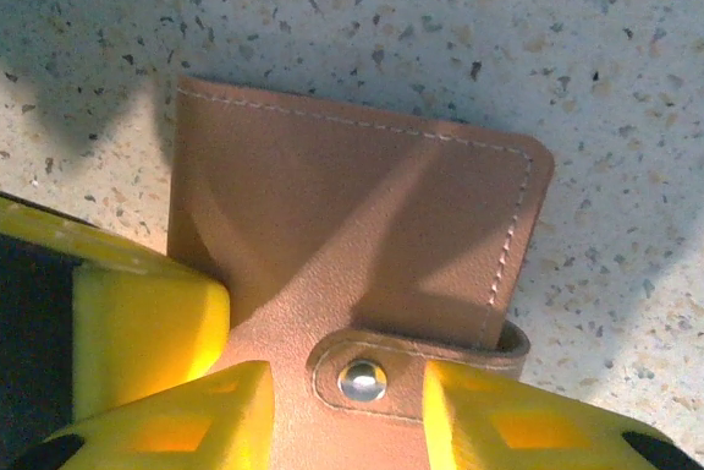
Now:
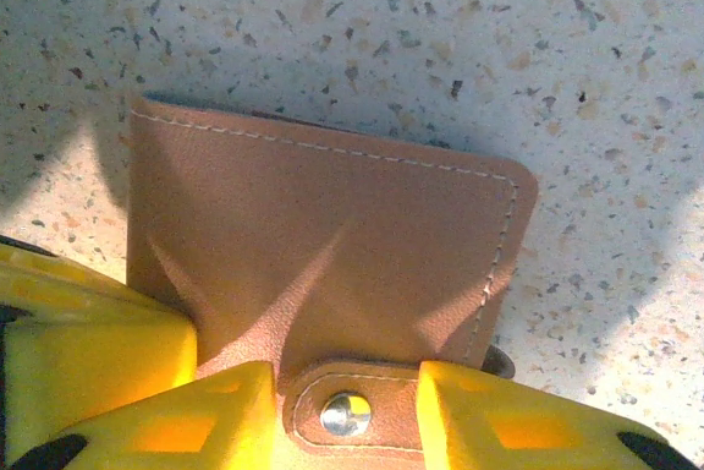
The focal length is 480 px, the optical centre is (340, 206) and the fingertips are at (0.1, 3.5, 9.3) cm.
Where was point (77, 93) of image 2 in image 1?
[129, 78]
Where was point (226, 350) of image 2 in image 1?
[257, 314]
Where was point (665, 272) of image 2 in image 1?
[680, 246]
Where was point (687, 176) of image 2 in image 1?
[700, 152]
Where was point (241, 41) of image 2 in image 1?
[277, 27]
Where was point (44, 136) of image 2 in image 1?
[98, 117]
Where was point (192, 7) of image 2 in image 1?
out of view
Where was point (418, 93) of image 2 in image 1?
[440, 74]
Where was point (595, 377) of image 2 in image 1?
[613, 351]
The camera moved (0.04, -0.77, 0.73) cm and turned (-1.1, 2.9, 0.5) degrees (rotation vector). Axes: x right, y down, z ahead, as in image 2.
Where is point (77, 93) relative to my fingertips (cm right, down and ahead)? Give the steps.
Match in image 1: (129, 78)
Lens distortion: small
Without the rotation = (129, 78) rotated by (1.1, -2.9, -0.5) degrees = (97, 67)
Disparity in y = 67 − 93 = -26 px
Pixels from centre = 67 − 206 = -139 px
Depth = (focal length × move down − pixels from centre × move ahead) ÷ disparity = (480 × (-0.77) − (-139) × 0.73) ÷ (-26) = (-369.6 − (-101.47)) ÷ (-26) = -268.13 ÷ (-26) = 10.3 cm
Right of the camera = (x − centre x) × depth ÷ focal length = (77 − 340) × 10.3 ÷ 480 = -5.6 cm
Down from the camera = (y − centre y) × depth ÷ focal length = (93 − 206) × 10.3 ÷ 480 = -2.4 cm
From the fingertips = (right, down, depth) − fingertips = (-5.6, -2.4, 10.3) − (0.1, 3.5, 9.3) = (-5.7, -5.9, 1.0) cm
Between the fingers? no
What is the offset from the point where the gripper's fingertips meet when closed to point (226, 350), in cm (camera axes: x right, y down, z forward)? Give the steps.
Match in image 1: (257, 314)
Lens distortion: small
Without the rotation = (257, 314) rotated by (1.1, -2.9, -0.5) degrees = (233, 306)
Disparity in y = 306 − 350 = -44 px
Pixels from centre = 306 − 206 = 100 px
Depth = (focal length × move down − pixels from centre × move ahead) ÷ disparity = (480 × (-0.77) − 100 × 0.73) ÷ (-44) = (-369.6 − 73) ÷ (-44) = -442.6 ÷ (-44) = 10.1 cm
Right of the camera = (x − centre x) × depth ÷ focal length = (226 − 340) × 10.1 ÷ 480 = -2.4 cm
Down from the camera = (y − centre y) × depth ÷ focal length = (350 − 206) × 10.1 ÷ 480 = 3.0 cm
From the fingertips = (right, down, depth) − fingertips = (-2.4, 3.0, 10.1) − (0.1, 3.5, 9.3) = (-2.5, -0.5, 0.8) cm
Between the fingers? maybe
